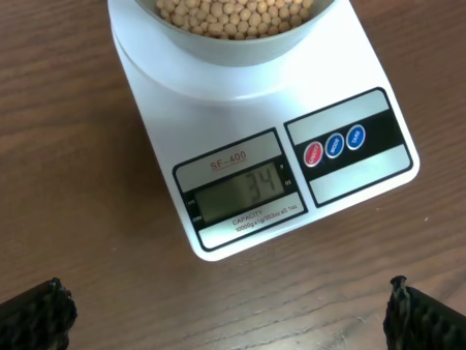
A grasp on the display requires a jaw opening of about 0.02 m.
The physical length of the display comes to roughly 0.05 m.
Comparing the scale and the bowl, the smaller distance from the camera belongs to the bowl.
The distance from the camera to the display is 0.20 m.
